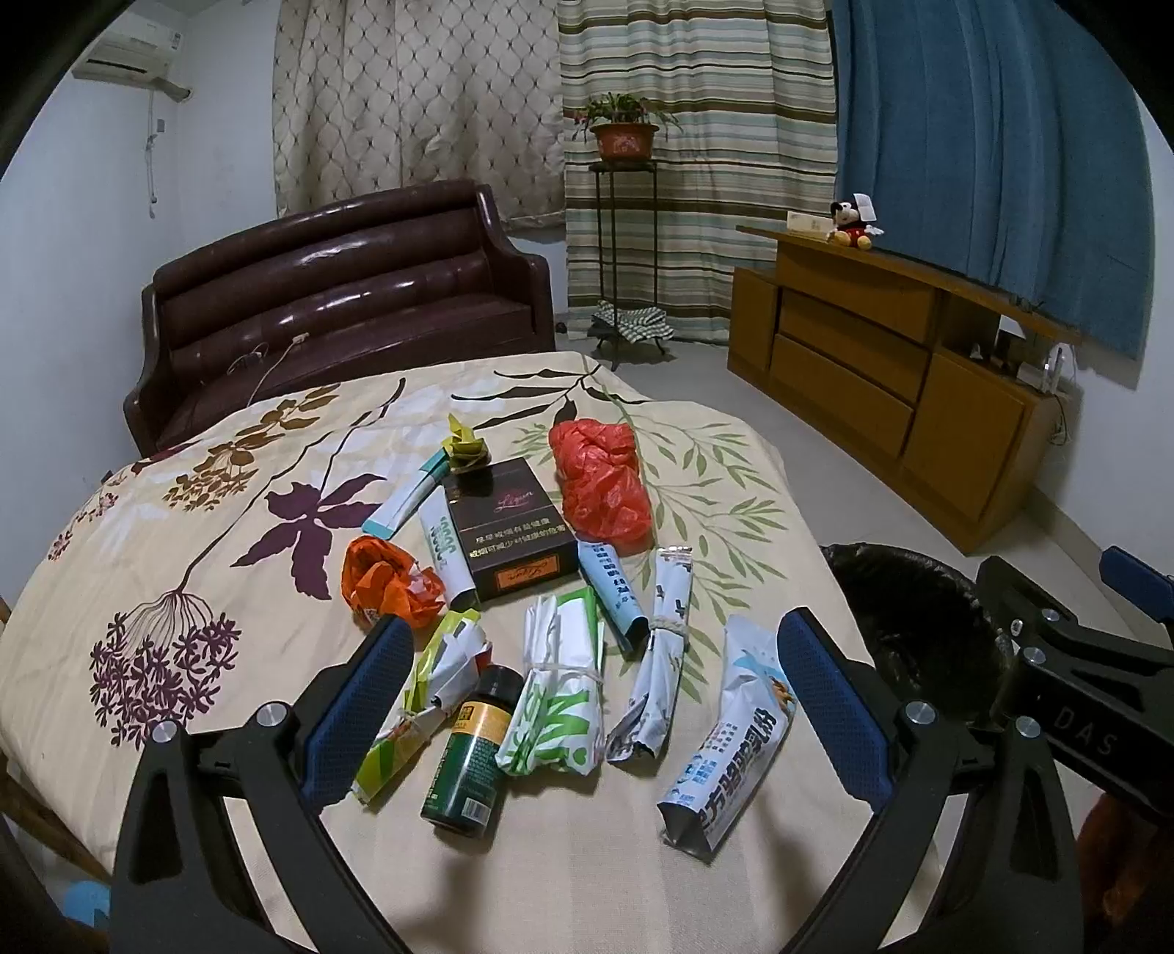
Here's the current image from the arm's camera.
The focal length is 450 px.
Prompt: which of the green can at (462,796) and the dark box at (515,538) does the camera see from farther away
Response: The dark box, by depth.

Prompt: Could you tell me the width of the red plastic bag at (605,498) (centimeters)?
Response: Something like 4.5 centimeters.

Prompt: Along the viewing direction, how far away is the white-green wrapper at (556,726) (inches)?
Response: It's 5.6 inches away.

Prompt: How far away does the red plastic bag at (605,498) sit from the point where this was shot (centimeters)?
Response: Somewhere near 24.4 centimeters.

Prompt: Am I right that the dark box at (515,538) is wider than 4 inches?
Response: No.

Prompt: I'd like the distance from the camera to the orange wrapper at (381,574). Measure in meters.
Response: Maybe 0.190 meters.

